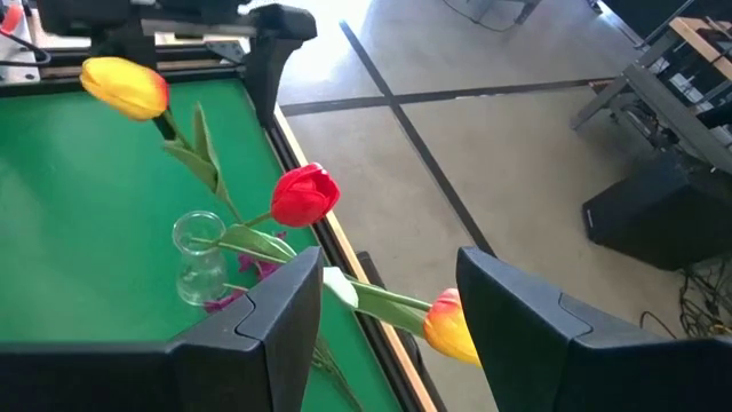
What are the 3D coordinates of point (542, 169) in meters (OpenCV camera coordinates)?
(1.079, -0.199, 2.226)

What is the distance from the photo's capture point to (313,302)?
91mm

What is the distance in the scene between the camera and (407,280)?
4.972ft

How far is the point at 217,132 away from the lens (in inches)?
23.06

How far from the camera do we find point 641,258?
2071 millimetres

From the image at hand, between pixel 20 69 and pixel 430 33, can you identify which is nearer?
pixel 20 69

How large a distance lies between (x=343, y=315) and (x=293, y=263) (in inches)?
17.00

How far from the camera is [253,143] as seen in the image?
1.957ft

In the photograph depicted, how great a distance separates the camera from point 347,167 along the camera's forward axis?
1722mm

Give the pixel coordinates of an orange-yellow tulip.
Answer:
(451,327)

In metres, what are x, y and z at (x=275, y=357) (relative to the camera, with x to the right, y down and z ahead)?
(-0.015, 0.027, 0.063)

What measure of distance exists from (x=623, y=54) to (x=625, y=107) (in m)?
1.713

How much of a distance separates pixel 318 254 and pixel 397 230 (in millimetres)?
1544

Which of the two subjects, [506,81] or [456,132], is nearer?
[456,132]

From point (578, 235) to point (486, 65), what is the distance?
4.430 ft

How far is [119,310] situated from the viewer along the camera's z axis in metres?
0.416

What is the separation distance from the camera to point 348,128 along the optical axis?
1860 mm

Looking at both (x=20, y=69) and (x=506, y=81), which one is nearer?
(x=20, y=69)
